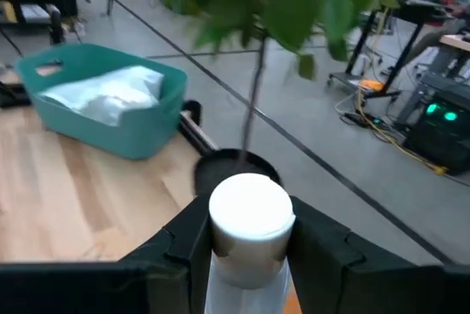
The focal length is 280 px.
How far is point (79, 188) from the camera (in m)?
0.442
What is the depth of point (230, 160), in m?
0.412
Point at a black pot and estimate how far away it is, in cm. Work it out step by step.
Pixel: (216, 165)
Opposite edges: (194, 173), (271, 165)
Size in pixels = sqrt((271 - 194)^2 + (173 - 165)^2) = 77 px
Actual size ≈ 11.3 cm
Distance from the camera = focal length * actual size / size in pixels = 280 * 11.3 / 77 = 41.1 cm
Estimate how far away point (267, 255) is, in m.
0.083
